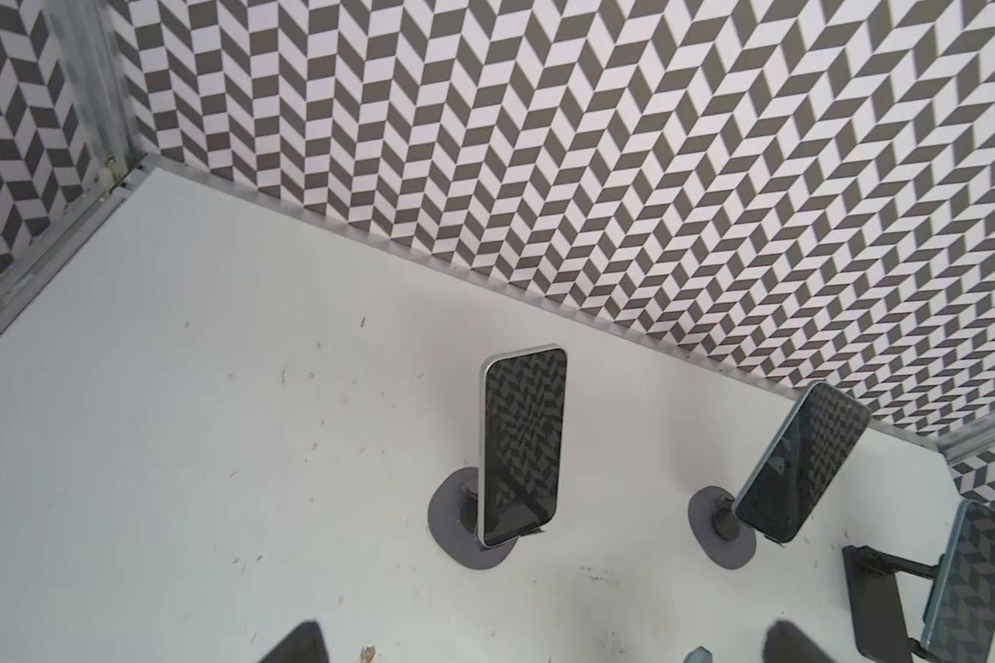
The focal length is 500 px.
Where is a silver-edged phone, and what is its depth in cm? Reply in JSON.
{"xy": [521, 449], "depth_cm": 37.6}
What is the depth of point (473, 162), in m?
0.53
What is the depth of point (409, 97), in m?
0.49
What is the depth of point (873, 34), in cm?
41.5
